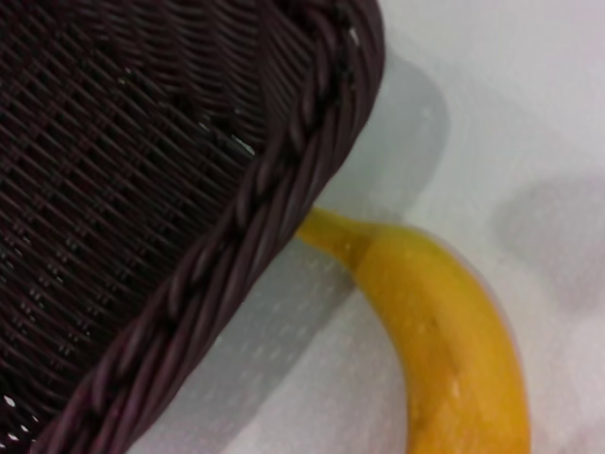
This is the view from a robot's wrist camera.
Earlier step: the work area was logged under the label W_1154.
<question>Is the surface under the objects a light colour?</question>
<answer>Yes, the surface is whitish.</answer>
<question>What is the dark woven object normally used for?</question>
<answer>Holding or carrying things</answer>
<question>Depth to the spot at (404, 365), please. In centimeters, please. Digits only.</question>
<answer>18.2</answer>
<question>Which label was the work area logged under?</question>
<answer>W_1154</answer>
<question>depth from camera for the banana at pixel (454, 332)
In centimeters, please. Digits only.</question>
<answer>17.2</answer>
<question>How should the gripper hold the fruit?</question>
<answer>Gently, to avoid bruising it</answer>
